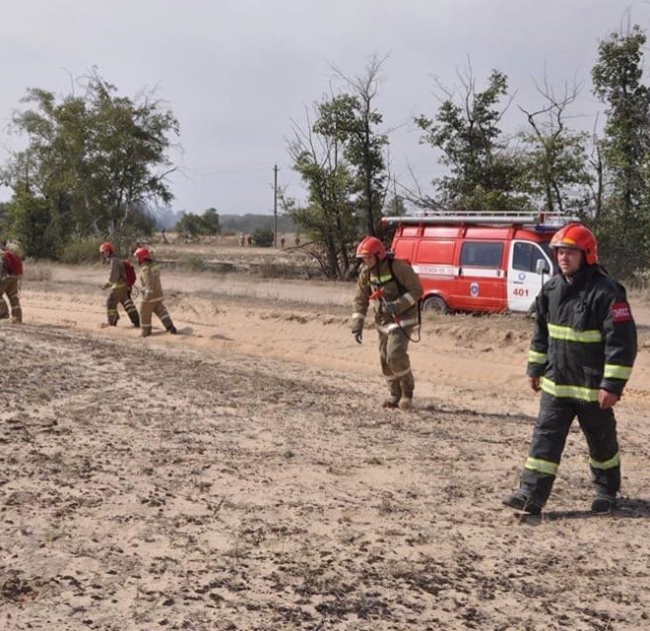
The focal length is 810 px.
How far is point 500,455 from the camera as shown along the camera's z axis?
702cm

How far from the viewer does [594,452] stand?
221 inches

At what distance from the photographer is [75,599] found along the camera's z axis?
3972 millimetres

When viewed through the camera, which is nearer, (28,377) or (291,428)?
(291,428)

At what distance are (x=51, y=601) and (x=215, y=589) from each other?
0.80 m

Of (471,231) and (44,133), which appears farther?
(44,133)

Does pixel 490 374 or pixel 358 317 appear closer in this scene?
pixel 358 317

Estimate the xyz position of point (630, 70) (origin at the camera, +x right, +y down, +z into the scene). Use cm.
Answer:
(910, -730, 2400)

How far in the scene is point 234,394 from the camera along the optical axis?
9.02m

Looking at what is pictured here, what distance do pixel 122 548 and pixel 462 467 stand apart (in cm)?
301

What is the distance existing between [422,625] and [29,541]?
2.27 m

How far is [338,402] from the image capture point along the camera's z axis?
925 centimetres

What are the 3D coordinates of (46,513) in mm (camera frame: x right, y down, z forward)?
(-1732, 1232, 5020)

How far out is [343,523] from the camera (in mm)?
5142

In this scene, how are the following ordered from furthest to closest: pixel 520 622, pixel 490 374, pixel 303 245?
1. pixel 303 245
2. pixel 490 374
3. pixel 520 622

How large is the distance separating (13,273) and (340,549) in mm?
13608

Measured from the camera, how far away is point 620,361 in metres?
5.13

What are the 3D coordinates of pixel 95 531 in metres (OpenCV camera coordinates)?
(-1.37, 1.28, 4.80)

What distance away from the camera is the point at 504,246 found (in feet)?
51.8

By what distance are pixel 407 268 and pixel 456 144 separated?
1776 centimetres

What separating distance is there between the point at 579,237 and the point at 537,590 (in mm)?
2291

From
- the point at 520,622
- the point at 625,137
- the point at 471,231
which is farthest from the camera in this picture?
the point at 625,137

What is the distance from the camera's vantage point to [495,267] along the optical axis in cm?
1593
